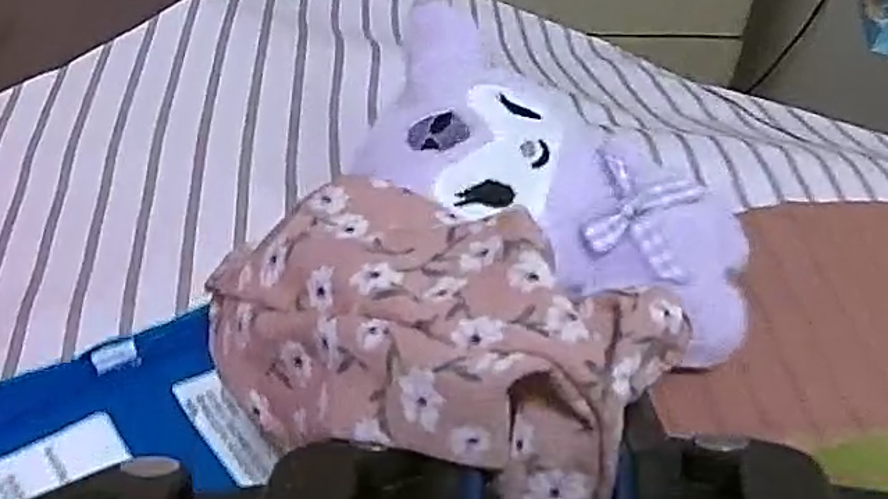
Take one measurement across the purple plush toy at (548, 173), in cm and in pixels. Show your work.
Physical span ≈ 9.3 cm
Endpoints: (403, 89), (734, 281)
Span in the image = sqrt((734 - 403)^2 + (281 - 89)^2) = 383 px
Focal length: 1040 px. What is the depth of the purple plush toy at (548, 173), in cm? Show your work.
Depth = focal length * physical span / span in the image = 1040 * 9.3 / 383 = 25.3 cm
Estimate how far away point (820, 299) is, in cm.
28.2
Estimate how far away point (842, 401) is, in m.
0.25
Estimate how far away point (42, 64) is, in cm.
29.6
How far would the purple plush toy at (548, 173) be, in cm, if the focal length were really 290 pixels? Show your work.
Depth = focal length * physical span / span in the image = 290 * 9.3 / 383 = 7.0 cm
